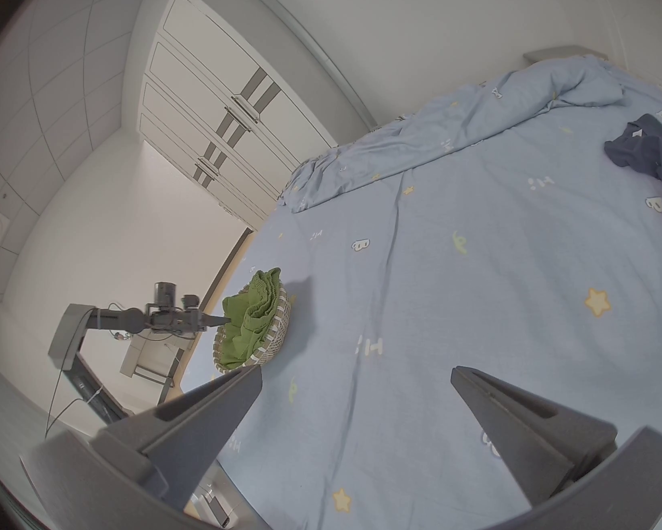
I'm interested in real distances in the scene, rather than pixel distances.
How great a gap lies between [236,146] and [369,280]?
61.93 inches

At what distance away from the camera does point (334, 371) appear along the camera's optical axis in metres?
0.337

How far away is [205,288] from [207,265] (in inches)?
13.67

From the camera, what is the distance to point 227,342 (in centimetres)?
49.1

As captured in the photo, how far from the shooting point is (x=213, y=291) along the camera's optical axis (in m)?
3.085

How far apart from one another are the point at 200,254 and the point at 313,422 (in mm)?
3065

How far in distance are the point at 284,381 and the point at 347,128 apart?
1.451 m

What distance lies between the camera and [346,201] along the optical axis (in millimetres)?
693

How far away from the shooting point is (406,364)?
0.265m

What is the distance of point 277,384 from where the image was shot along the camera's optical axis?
1.334ft

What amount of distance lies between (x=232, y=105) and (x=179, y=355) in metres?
3.194

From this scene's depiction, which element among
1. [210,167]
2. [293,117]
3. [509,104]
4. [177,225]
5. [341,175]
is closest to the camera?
[509,104]

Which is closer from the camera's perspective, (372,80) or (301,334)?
(301,334)

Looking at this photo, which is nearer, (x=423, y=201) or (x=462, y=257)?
(x=462, y=257)

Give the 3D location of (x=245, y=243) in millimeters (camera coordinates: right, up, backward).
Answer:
(-1452, 362, -3444)

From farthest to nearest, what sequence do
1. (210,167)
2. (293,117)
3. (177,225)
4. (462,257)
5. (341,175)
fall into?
(177,225), (210,167), (293,117), (341,175), (462,257)

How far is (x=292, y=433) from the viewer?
0.310 meters

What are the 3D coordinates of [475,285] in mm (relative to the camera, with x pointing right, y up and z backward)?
(209, -29, -258)

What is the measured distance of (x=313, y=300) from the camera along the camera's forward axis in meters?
0.488

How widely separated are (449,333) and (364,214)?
40.2 centimetres

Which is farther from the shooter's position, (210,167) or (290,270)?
(210,167)

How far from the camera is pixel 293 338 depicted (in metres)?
0.460

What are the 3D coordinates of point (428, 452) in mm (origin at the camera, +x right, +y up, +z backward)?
(109, -223, -176)
